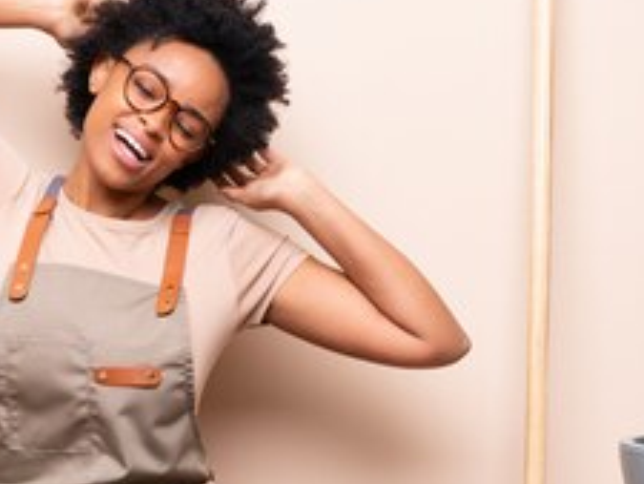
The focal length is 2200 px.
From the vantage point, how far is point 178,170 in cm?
265

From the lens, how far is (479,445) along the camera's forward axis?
2964 millimetres

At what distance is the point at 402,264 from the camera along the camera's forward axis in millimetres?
2654

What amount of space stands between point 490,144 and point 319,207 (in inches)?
16.4

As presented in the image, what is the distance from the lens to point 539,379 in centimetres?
285

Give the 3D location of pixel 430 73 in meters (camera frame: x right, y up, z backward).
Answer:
(0.14, 0.22, -2.96)

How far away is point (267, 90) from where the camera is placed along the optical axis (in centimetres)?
262

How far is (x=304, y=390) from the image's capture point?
115 inches

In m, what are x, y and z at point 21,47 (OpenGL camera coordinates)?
(-0.39, 0.26, -2.88)

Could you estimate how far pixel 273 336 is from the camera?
116 inches

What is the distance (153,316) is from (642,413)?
794 millimetres

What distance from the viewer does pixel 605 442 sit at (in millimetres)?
2993

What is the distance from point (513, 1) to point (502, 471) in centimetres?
63

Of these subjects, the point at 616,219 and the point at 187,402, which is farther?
the point at 616,219

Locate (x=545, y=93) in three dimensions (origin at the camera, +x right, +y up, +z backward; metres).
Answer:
(0.29, 0.19, -2.88)

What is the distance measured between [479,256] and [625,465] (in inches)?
16.7

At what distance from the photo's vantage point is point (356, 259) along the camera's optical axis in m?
2.62

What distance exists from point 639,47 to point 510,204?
28 centimetres

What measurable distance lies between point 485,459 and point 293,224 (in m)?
0.41
